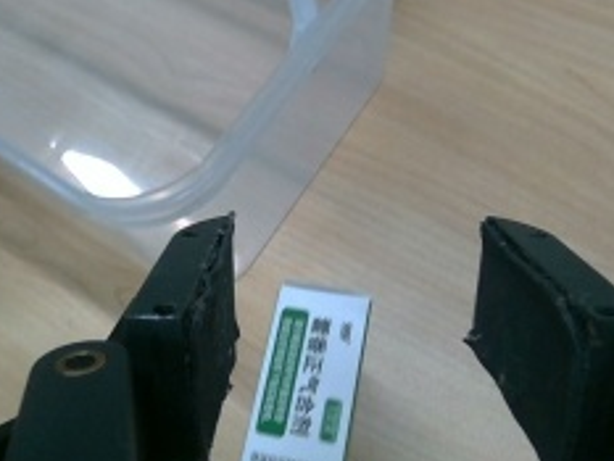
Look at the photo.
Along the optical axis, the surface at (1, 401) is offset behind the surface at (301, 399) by 0.097 m.
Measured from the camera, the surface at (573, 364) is 0.072 m away.
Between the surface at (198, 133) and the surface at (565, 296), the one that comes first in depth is the surface at (565, 296).
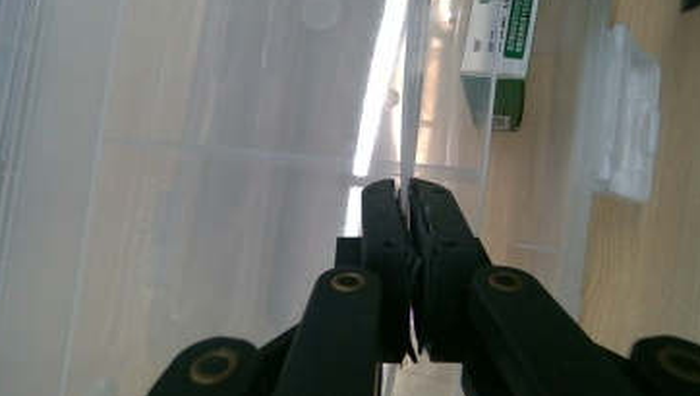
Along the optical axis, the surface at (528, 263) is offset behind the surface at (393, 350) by 0.169 m.
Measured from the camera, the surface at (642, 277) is 0.231 m away.
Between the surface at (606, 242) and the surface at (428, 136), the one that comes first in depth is the surface at (606, 242).
